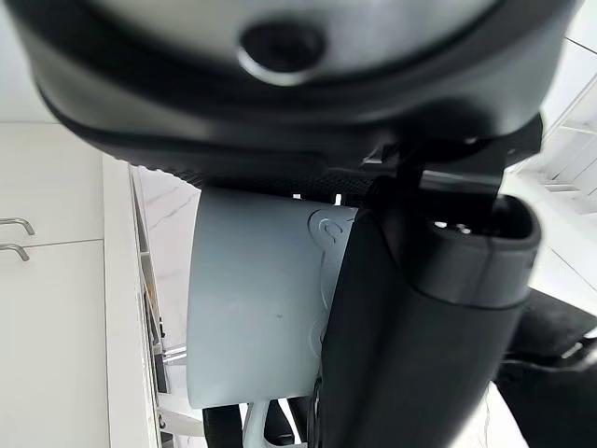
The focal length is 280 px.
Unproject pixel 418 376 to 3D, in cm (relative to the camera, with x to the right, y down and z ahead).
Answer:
(2.4, 3.1, 6.3)

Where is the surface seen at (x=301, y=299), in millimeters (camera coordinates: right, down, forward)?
(-3, 19, 87)

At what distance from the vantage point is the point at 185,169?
69 millimetres

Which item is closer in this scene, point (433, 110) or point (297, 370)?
point (433, 110)

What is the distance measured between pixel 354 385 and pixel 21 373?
47.8 centimetres

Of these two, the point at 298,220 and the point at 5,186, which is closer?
the point at 298,220

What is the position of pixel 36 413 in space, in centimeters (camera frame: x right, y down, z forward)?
(-32.4, 20.9, 32.3)

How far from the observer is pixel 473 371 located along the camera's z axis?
0.061 m

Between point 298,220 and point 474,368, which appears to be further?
point 298,220

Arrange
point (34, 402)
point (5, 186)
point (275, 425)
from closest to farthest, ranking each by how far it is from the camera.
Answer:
point (275, 425) → point (34, 402) → point (5, 186)

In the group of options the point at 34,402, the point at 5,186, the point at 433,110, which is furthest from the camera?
the point at 5,186

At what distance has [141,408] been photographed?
32.6 cm

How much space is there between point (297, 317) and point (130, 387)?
0.362 m

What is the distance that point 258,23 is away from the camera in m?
0.043

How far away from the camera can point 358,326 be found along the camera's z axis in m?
0.067

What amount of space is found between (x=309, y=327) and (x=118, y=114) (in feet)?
0.232

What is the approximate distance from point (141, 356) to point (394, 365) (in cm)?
39.7

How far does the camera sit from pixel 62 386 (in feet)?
1.128

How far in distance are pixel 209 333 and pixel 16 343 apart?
465 millimetres

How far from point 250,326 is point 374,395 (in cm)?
3.8

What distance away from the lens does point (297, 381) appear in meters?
0.088

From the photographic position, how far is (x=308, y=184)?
8.6cm

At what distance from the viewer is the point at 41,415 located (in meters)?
0.323
